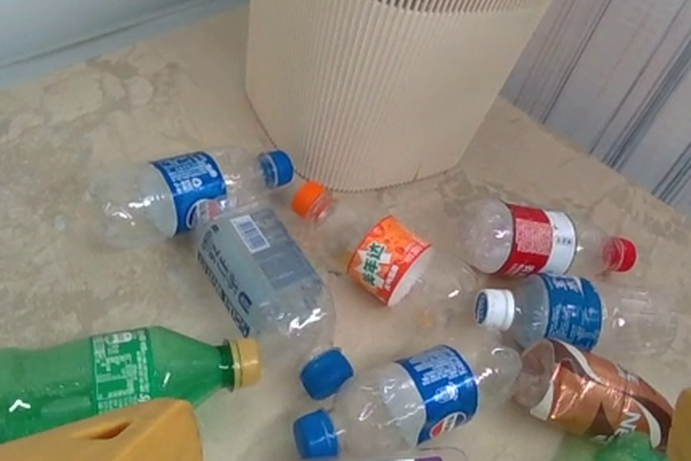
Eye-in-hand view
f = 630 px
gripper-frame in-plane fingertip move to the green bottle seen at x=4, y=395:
218 mm to the left, 162 mm down
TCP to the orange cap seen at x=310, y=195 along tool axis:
382 mm
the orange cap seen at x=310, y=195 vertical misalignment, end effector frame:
151 mm down
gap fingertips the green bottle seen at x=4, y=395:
320 mm
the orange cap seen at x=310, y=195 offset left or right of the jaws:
95 mm to the left
